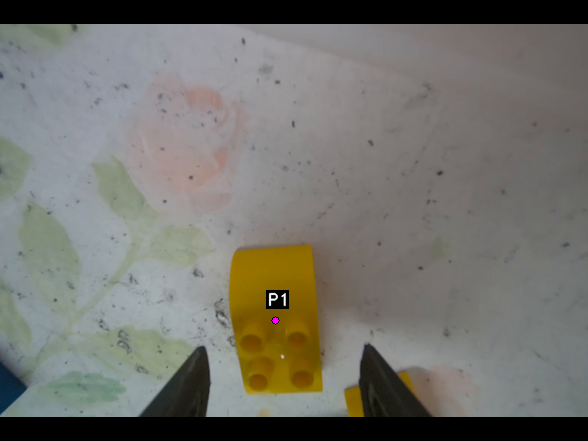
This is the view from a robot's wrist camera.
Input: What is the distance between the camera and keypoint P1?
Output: 92 mm
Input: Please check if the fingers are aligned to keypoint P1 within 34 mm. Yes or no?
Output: yes
